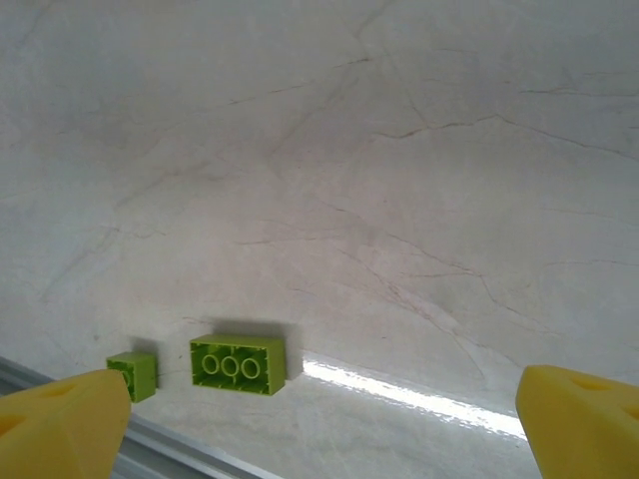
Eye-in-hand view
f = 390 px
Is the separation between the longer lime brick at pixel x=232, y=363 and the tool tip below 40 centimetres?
Yes
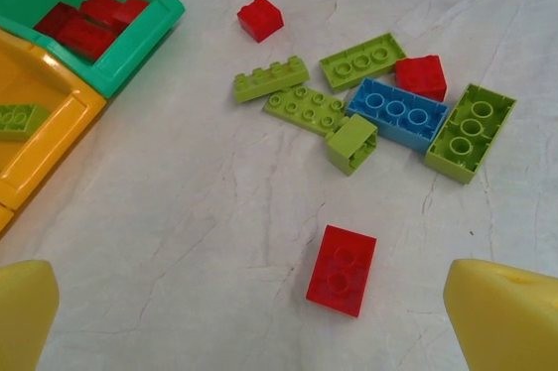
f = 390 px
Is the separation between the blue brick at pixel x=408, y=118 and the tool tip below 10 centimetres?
No
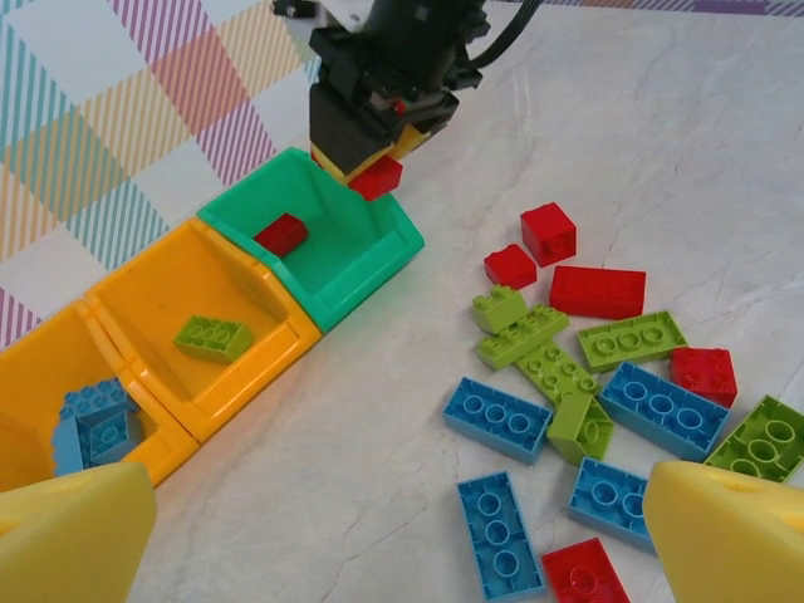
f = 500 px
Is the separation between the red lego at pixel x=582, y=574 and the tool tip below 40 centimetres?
Yes
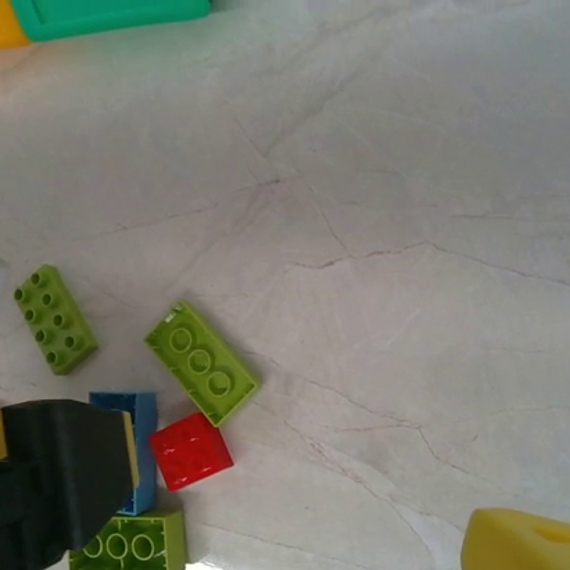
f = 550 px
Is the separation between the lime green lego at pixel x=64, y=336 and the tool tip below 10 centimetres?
No
